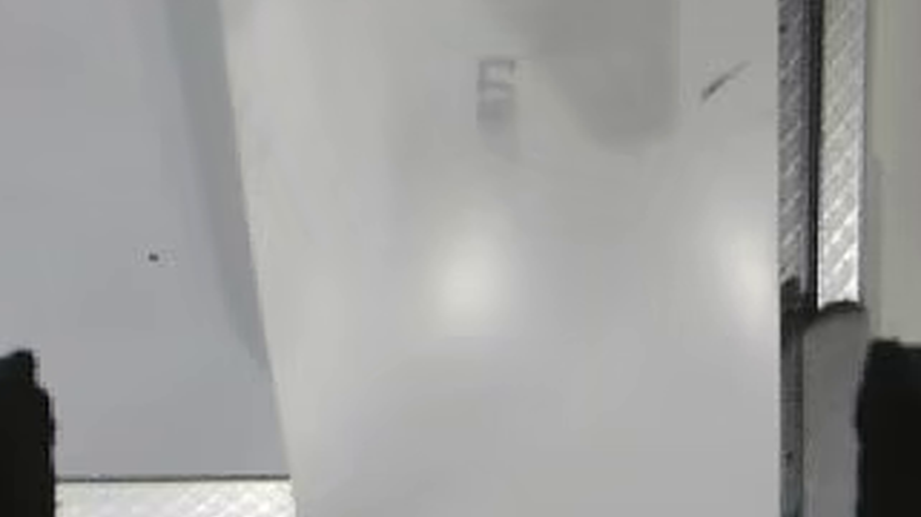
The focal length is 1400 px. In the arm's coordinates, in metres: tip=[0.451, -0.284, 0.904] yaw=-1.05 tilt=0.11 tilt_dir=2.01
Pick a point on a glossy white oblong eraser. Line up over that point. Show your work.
Glossy white oblong eraser: pixel (497, 58)
Going straight down, the gripper lands at: (483, 194)
Offset right in the picture ≈ 0.001 m
Offset up in the picture ≈ 0.016 m
Picture right, in the arm's axes = (cos(yaw), sin(yaw)) = (cos(-1.05), sin(-1.05)) = (0.498, -0.867)
Picture up, in the arm's axes = (-sin(yaw), cos(yaw)) = (0.867, 0.498)
Move = offset right · picture right + offset up · picture up = 0.001 · (0.498, -0.867) + 0.016 · (0.867, 0.498) = (0.014, 0.007) m
Target = tip + move = (0.451, -0.284) + (0.014, 0.007) = (0.465, -0.277) m
Length of the move = √(0.014² + 0.007²) = 0.016 m
Lined up to begin with (within 0.02 m)? 0.016 < 0.02, so yes
